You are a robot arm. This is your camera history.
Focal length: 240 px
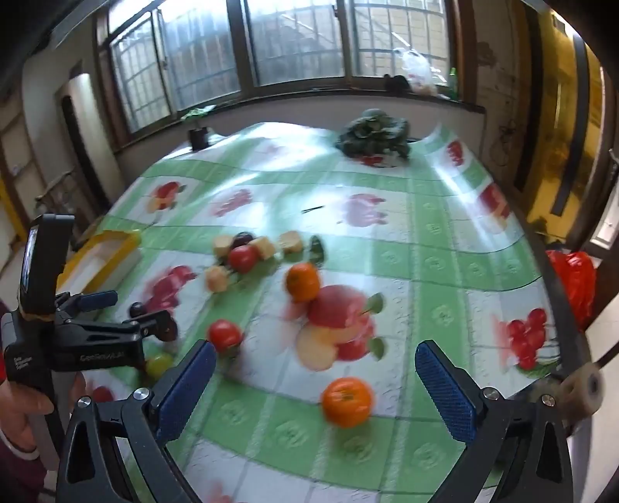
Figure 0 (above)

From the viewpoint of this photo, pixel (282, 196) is 0.375 m away.
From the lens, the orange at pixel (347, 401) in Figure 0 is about 0.135 m away.
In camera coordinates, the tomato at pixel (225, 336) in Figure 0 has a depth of 0.181 m.
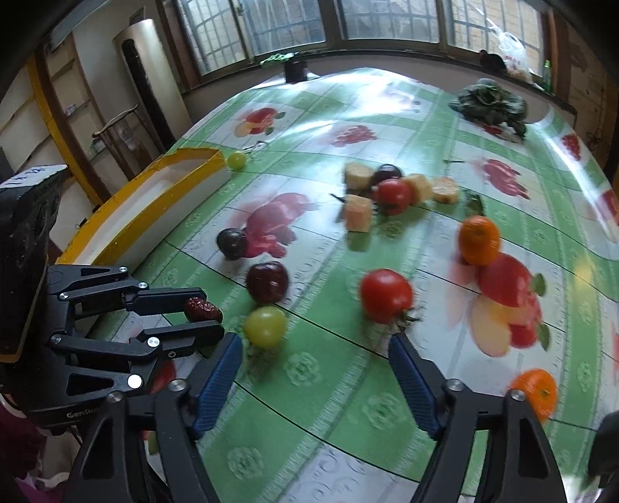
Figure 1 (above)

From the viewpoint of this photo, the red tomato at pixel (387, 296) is 0.123 m away.
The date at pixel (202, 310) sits 0.144 m from the camera.
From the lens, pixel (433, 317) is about 0.136 m away.
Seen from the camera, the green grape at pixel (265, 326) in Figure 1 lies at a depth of 0.131 m.
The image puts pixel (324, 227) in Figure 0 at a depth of 0.305 m.
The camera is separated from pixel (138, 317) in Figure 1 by 0.177 m.
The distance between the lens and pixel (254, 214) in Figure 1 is 0.223 m.
